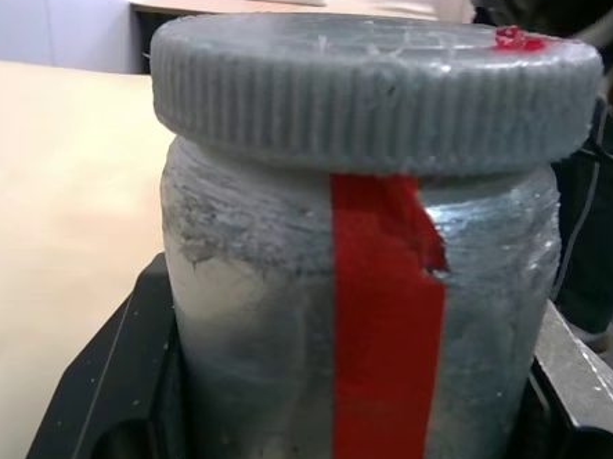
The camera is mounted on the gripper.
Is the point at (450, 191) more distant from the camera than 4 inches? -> Nope.
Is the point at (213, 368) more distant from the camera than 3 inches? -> Nope.
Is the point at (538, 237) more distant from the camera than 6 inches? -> Nope.
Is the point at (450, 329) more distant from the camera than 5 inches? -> Nope.
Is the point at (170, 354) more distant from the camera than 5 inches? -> Nope.
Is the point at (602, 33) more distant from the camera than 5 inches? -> Yep.
